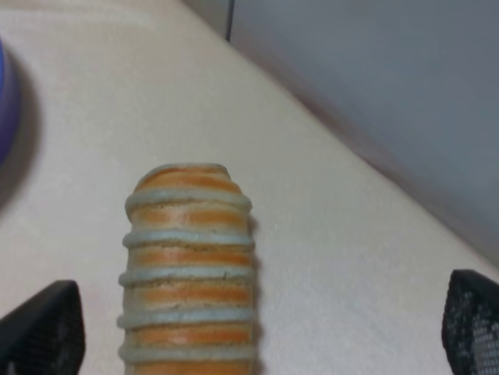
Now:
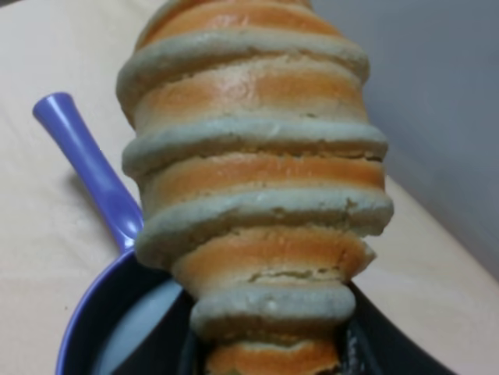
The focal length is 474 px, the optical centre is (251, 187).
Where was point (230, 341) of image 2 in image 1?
on the gripper
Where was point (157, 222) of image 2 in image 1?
moved
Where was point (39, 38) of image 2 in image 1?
out of view
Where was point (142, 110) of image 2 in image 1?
moved
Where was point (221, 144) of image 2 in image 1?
moved
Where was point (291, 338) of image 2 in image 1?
on the gripper
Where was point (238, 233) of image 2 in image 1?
moved
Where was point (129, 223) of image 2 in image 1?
out of view
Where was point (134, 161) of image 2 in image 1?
moved
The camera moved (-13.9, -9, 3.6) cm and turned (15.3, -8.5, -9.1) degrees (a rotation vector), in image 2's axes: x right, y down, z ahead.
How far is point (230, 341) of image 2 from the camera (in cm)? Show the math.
Match in image 1: it moves with the camera, so can't triangulate
Estimated depth ≈ 8.2 cm
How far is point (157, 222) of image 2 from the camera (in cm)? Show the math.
Match in image 1: it moved, so can't triangulate
Estimated depth ≈ 8.7 cm
